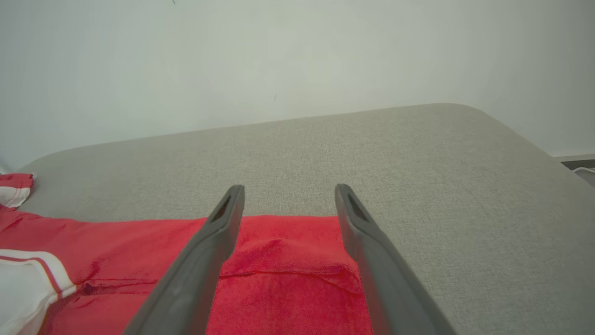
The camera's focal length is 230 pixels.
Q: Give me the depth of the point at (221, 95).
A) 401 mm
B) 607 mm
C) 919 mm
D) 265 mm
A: B
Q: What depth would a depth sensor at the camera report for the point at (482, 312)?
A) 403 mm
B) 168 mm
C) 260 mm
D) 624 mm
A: B
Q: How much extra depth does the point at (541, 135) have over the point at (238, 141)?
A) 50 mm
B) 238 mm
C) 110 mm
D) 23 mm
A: B
